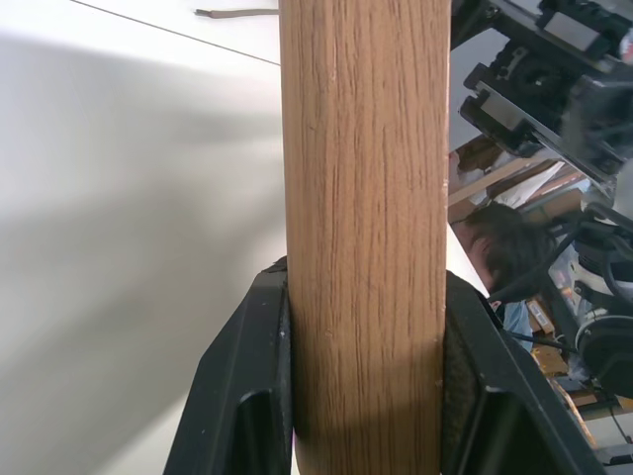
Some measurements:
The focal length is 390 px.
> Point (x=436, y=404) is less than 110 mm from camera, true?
yes
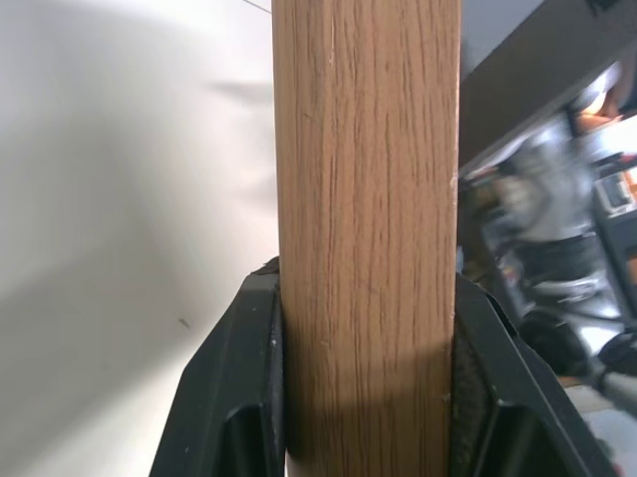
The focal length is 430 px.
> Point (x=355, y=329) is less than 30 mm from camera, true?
no
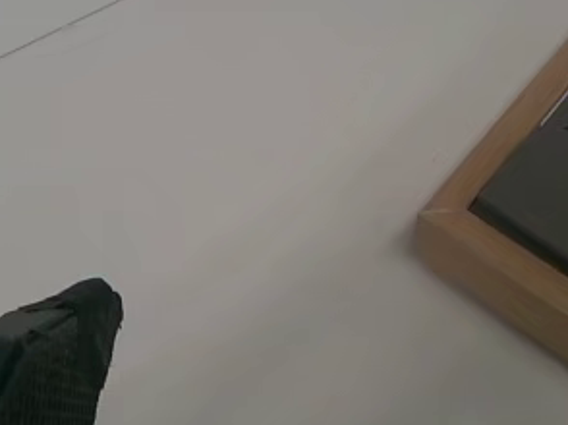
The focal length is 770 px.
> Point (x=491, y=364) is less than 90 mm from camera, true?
no
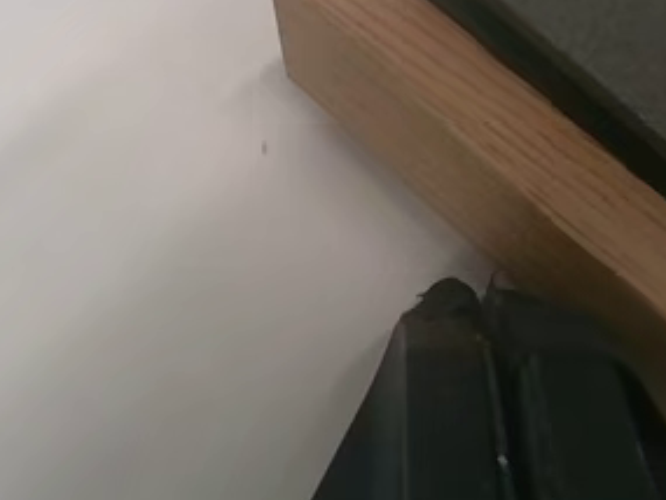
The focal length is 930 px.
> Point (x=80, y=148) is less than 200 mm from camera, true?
yes
